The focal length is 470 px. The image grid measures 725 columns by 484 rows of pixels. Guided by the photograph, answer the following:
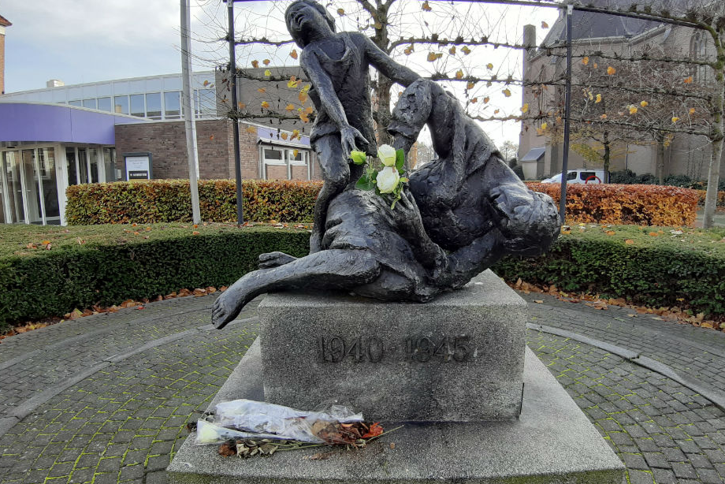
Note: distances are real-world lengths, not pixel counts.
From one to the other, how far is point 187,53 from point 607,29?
118 ft

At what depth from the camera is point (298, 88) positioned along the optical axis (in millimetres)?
9718

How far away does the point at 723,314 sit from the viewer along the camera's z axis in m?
5.88

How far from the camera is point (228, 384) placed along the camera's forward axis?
3.52 metres

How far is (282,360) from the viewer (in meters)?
3.03

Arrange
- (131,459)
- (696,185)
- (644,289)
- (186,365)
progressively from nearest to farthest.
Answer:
(131,459) → (186,365) → (644,289) → (696,185)

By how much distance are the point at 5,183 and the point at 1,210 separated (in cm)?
139

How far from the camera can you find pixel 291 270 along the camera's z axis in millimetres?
3121

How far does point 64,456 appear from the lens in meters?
3.17

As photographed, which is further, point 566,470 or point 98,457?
point 98,457

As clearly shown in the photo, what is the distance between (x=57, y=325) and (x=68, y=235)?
89.1 inches

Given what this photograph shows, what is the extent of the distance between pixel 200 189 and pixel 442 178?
433 inches

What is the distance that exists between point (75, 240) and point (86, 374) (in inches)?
131

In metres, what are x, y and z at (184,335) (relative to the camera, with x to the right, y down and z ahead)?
(-2.09, 1.09, 5.58)

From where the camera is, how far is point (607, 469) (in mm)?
2472

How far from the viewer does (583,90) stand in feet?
38.9

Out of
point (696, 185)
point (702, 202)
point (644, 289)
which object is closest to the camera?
point (644, 289)

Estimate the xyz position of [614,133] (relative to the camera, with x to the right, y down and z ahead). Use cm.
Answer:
(1489, -641, 2775)

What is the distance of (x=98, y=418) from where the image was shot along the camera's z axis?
3.66 m

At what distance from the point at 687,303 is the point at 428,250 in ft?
16.4

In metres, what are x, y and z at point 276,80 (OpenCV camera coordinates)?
(-1.64, -3.09, 9.11)

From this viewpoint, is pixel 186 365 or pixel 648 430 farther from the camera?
pixel 186 365
